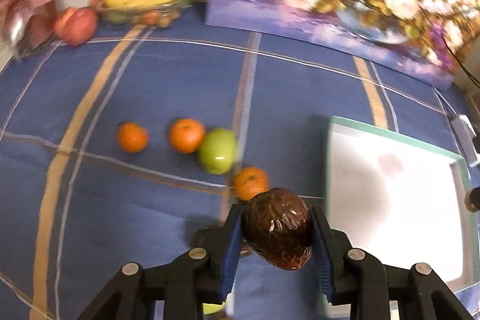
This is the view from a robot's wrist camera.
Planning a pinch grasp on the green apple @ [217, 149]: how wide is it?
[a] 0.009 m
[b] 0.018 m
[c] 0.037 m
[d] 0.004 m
c
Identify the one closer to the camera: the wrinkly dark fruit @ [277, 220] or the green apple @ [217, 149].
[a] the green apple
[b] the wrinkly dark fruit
b
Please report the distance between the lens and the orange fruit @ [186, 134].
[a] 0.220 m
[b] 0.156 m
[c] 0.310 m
a
